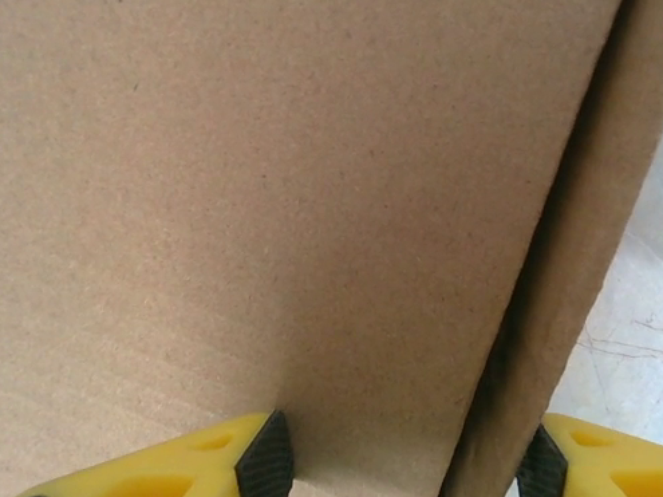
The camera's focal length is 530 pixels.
The lateral shift required before the jaws line up with the cardboard at <269, 144> is 0.02 metres to the left.
Looking through the wrist camera, the vertical separation between the gripper's forward line and the cardboard at <269, 144> is 0.05 metres up.
